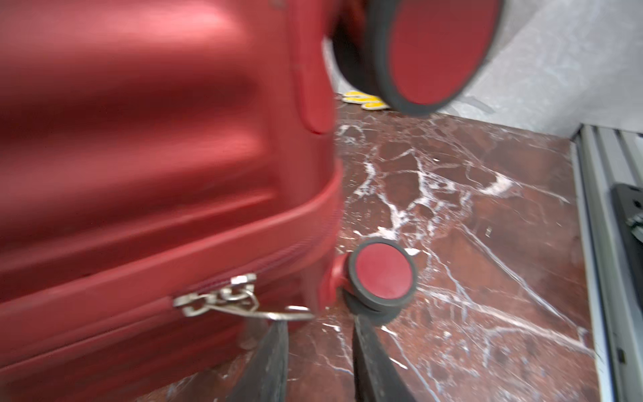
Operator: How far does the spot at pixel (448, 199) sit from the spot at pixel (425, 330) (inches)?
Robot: Approximately 7.0 inches.
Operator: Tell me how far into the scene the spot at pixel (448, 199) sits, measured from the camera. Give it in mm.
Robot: Approximately 308 millimeters.
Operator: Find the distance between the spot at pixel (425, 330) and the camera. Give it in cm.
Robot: Approximately 19.2 centimeters.
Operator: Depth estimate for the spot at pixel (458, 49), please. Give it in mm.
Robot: Approximately 88 millimeters.
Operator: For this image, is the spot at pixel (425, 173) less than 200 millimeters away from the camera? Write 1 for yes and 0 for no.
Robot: 0
